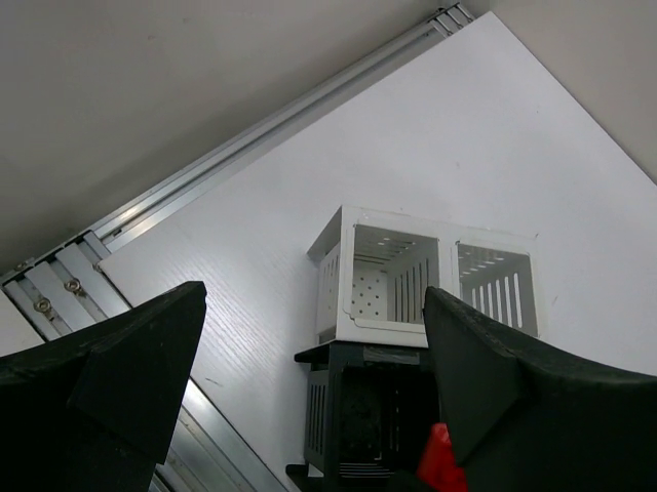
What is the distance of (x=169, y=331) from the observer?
11.8cm

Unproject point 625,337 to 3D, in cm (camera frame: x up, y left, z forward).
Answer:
(-11.6, -39.0, 52.3)

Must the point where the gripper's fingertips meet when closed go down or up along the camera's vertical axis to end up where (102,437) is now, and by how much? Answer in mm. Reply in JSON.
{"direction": "down", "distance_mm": 23}

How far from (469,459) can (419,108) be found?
0.518 meters

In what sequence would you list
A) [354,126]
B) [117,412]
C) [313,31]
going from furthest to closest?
[354,126] → [313,31] → [117,412]

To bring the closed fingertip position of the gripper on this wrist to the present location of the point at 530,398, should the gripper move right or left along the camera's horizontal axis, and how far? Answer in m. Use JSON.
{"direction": "right", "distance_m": 0.042}

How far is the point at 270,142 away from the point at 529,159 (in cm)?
36.8

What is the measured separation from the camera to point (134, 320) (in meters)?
0.103

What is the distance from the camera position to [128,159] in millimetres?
387

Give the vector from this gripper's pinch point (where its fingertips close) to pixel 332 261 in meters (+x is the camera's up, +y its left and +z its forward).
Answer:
(0.006, -0.009, 0.213)

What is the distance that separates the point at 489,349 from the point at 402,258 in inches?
11.75

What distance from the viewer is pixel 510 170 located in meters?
0.558

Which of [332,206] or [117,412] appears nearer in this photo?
[117,412]

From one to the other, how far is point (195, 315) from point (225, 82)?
0.330 metres

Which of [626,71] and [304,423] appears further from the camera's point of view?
[626,71]

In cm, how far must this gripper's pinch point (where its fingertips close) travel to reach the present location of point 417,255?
23.3

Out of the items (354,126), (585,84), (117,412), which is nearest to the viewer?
(117,412)

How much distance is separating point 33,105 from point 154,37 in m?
0.097

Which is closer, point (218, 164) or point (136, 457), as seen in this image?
point (136, 457)

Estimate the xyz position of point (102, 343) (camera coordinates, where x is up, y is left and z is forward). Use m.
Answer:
(-0.021, 0.049, 0.087)

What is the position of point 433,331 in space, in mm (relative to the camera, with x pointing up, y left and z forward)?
(-27, -35, 135)

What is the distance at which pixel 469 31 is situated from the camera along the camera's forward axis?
24.58 inches

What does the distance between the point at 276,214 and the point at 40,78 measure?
23.6 cm

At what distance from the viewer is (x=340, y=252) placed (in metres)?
0.309

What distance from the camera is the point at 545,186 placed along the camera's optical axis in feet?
1.861

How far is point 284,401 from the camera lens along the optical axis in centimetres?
38.6

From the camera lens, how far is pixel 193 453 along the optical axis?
0.363m
